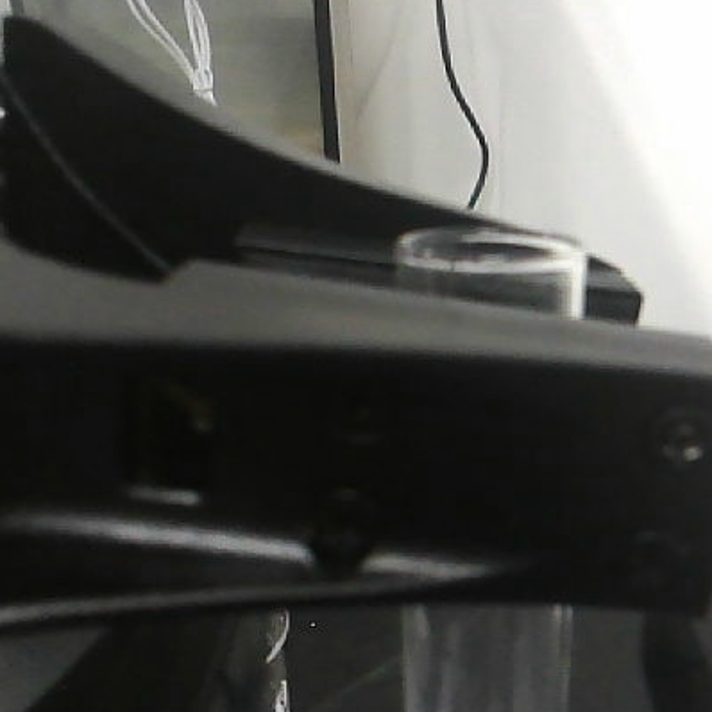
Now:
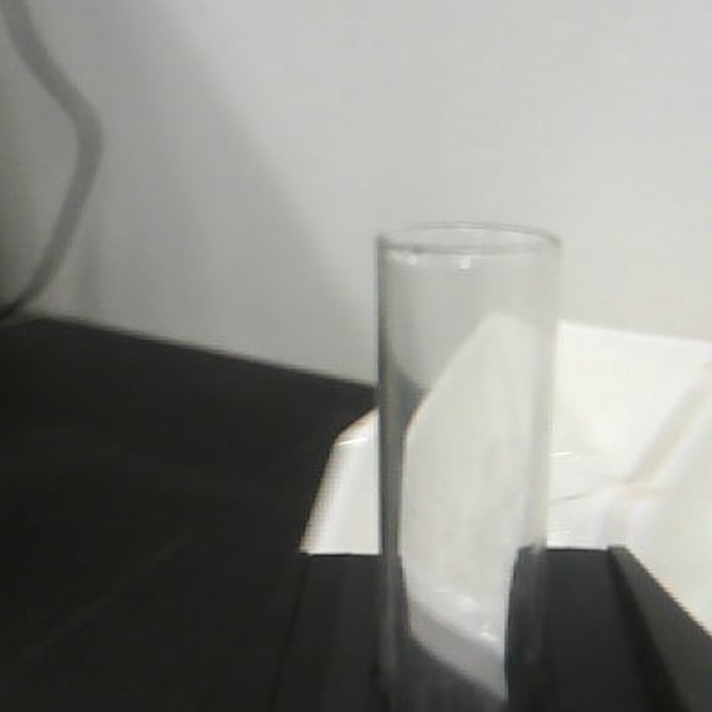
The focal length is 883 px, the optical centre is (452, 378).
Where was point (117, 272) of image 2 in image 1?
hidden
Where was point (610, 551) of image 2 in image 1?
on the gripper
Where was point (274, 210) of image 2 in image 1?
[670, 254]
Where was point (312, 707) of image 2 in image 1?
on the gripper
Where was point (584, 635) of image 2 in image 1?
on the gripper
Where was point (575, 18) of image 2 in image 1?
out of view
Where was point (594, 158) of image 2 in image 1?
out of view
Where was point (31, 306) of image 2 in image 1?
hidden
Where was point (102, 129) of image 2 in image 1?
[510, 159]
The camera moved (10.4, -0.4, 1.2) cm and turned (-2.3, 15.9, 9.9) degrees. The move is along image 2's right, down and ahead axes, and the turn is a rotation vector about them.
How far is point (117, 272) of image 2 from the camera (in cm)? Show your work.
Same point in image 1: hidden, so can't triangulate
Depth ≈ 89.8 cm
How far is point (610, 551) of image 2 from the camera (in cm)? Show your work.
Same point in image 1: it moves with the camera, so can't triangulate
Depth ≈ 10.7 cm
